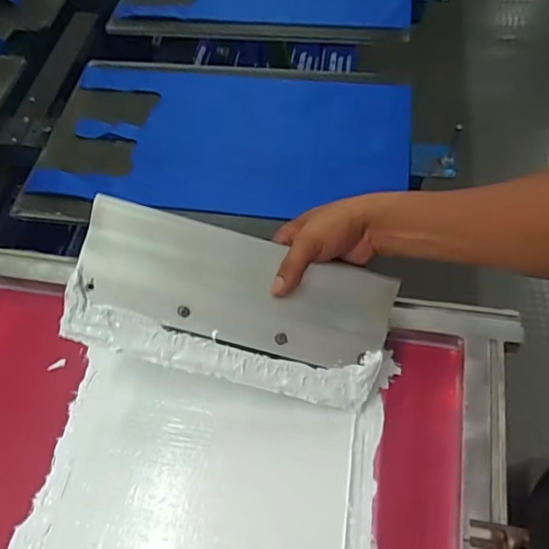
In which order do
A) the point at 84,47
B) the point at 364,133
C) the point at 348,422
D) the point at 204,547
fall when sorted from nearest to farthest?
the point at 204,547 → the point at 348,422 → the point at 364,133 → the point at 84,47

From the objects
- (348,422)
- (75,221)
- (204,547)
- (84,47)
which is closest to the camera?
(204,547)

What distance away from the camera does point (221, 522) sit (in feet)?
1.562

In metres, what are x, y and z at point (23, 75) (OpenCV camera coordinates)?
(-0.474, -0.369, 1.011)

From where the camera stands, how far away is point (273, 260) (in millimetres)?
500

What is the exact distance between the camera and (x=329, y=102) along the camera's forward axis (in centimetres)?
93.6

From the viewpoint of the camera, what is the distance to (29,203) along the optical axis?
81.6 centimetres

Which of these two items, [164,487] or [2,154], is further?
[2,154]

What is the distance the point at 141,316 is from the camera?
0.493 metres

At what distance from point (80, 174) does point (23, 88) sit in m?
0.290

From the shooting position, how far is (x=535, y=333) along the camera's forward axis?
154.8 centimetres

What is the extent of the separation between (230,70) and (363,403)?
0.698 metres

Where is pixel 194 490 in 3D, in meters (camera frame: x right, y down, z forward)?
(-0.080, 0.214, 0.493)

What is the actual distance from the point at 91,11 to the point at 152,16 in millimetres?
208

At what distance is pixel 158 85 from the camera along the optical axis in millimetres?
977

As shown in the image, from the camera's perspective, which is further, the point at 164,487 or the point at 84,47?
the point at 84,47

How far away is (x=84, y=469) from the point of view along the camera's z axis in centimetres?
50.6

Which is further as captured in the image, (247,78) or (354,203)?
(247,78)

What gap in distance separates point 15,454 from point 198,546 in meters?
0.224

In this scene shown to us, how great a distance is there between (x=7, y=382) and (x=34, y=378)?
0.106 feet

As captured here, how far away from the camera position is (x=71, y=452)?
1.698ft

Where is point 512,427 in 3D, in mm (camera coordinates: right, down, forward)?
(645, 423, 1421)

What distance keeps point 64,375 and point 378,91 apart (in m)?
0.683
